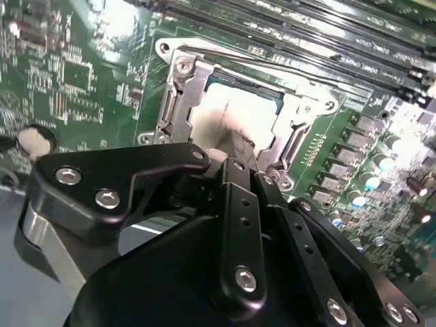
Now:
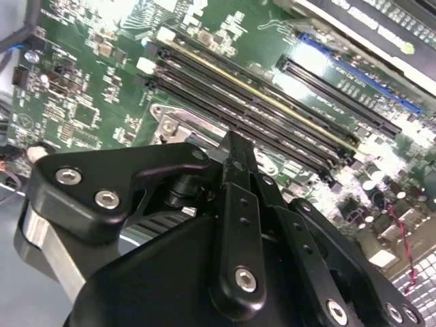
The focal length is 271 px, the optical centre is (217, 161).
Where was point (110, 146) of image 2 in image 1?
[115, 112]
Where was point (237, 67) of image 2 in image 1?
out of view
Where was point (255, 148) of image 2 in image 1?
[304, 77]
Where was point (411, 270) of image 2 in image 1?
out of view
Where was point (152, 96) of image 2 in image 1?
[156, 29]
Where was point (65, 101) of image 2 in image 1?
[50, 61]
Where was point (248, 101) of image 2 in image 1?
[286, 3]
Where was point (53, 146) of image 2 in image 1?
[48, 127]
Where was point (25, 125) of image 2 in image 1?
[11, 105]
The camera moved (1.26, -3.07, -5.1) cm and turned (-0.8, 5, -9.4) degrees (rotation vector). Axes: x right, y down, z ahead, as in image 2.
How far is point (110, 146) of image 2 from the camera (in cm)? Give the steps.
In image 1: (115, 112)
Lens distortion: small
Without the rotation = (115, 112) rotated by (0.8, -5, 9.4) degrees = (97, 88)
Parallax in y = 88 − 146 = -58 px
Pixels from centre = 88 − 161 = -73 px
Depth = (focal length × move down − pixels from centre × move ahead) / parallax = (271 × (-3.07) − (-73) × (-5.1)) / (-58) = (-831.97 − 372.3) / (-58) = -1204.27 / (-58) = 20.8 cm
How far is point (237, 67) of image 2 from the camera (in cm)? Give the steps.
In image 1: out of view, so can't triangulate
Estimated depth ≈ 17.2 cm
